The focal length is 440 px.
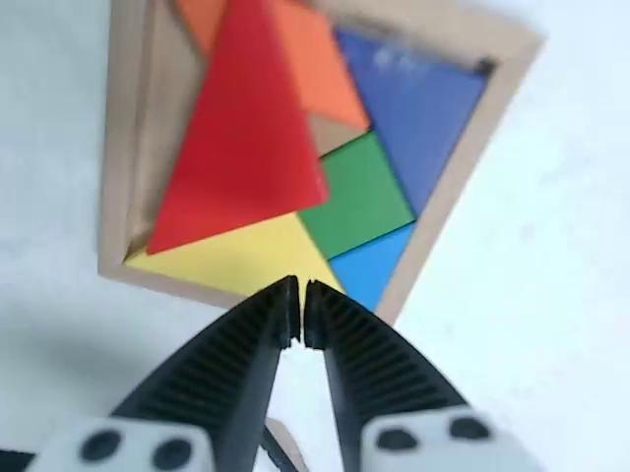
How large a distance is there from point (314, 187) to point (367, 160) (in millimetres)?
19

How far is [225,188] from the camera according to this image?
0.487 ft

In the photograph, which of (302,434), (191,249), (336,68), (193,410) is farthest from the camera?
(302,434)

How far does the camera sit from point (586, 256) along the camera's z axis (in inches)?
6.07

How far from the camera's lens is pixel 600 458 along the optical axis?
0.670 feet

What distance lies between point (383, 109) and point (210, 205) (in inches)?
2.61

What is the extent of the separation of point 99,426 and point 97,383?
162mm

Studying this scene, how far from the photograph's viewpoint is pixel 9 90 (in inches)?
5.74

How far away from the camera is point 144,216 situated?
0.163m

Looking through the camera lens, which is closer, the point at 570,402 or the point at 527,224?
the point at 527,224

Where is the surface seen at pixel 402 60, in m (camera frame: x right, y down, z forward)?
(0.021, -0.049, 0.124)

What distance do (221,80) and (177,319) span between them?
106 millimetres

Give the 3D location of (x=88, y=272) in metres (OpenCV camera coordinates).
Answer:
(-0.097, 0.015, 0.182)

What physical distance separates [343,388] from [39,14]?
13.9cm

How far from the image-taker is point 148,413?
0.081 m

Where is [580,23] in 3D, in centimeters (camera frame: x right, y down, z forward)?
(6.8, -5.7, 11.8)

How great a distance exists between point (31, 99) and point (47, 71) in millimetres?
13

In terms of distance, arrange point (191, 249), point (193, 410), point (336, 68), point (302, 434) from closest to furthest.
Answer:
point (193, 410), point (336, 68), point (191, 249), point (302, 434)

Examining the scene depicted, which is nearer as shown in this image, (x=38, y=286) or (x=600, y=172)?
(x=600, y=172)

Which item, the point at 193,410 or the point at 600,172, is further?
the point at 600,172

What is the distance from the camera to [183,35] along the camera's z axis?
4.99 inches

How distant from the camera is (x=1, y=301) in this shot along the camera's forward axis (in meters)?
0.195

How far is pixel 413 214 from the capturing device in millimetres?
146
